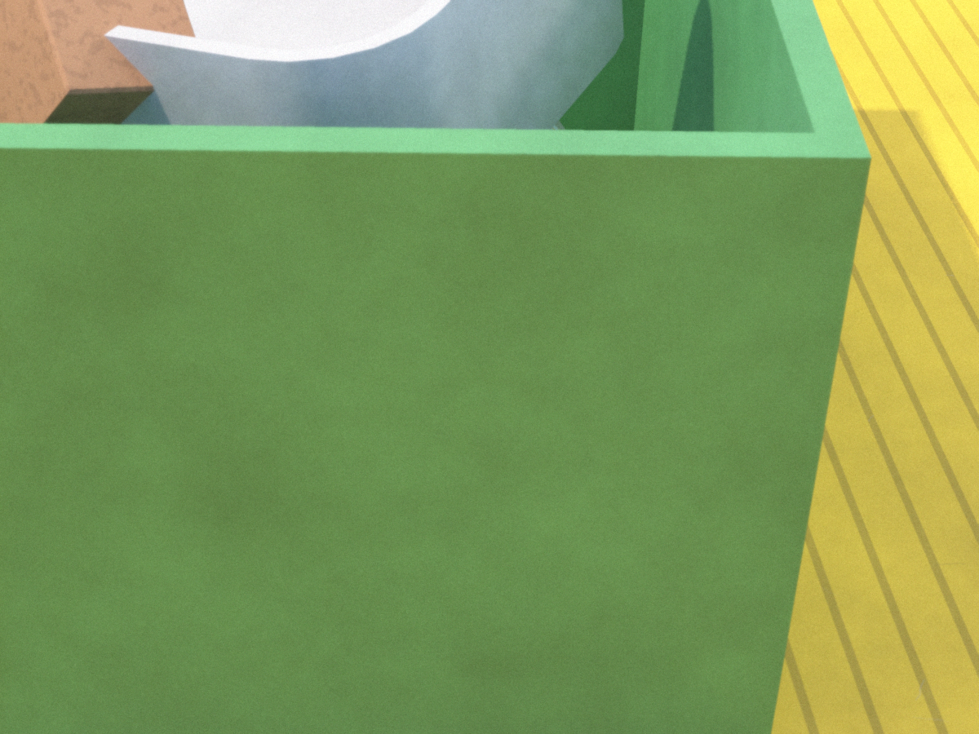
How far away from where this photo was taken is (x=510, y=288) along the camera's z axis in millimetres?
377

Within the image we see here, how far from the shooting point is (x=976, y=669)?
0.486 m

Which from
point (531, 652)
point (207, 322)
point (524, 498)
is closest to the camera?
point (207, 322)

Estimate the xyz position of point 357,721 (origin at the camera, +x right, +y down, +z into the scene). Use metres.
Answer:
(-0.032, 0.087, 0.453)

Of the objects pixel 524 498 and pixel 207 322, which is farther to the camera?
pixel 524 498

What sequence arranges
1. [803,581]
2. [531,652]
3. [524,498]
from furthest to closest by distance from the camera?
[803,581] > [531,652] > [524,498]

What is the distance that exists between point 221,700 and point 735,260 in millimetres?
170

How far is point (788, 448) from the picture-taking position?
404 millimetres

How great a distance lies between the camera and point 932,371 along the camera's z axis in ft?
1.937

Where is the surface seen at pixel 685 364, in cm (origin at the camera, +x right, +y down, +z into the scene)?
(4.1, 0.0, 38.9)

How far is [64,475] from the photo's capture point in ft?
1.323

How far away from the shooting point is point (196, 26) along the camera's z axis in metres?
0.526

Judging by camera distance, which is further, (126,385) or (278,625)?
(278,625)

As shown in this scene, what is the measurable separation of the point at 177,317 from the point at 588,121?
0.332 m

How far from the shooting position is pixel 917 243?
65.1cm

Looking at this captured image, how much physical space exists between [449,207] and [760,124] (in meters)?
0.098

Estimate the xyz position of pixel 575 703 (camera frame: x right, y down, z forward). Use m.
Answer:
(0.021, 0.082, 0.451)

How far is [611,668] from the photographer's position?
444mm

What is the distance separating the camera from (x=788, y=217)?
36.8cm

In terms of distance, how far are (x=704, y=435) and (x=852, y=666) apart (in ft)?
0.381

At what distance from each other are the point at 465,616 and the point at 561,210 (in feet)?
0.371

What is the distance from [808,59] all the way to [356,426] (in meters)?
0.125

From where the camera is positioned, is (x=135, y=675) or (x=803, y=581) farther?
(x=803, y=581)
